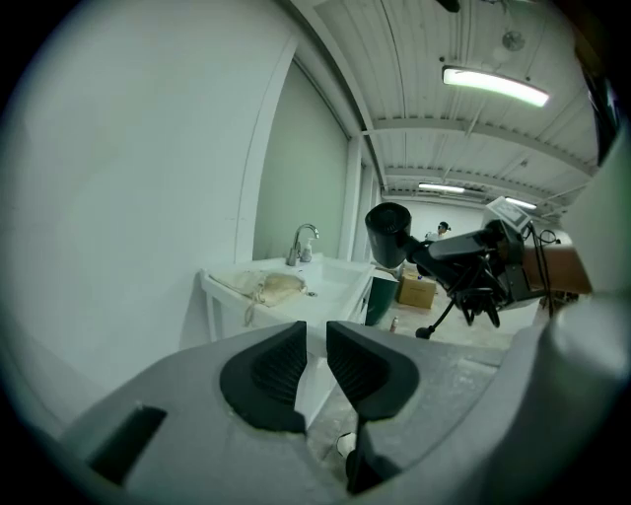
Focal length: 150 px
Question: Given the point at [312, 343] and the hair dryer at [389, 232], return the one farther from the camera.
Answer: point at [312, 343]

